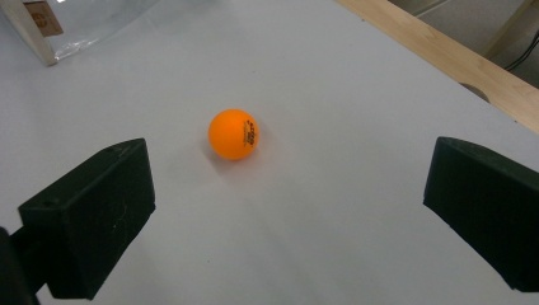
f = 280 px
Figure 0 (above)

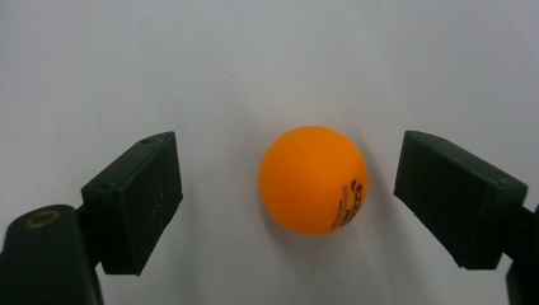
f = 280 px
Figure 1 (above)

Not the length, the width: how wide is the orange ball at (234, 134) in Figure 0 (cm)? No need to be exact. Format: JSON {"value_cm": 4}
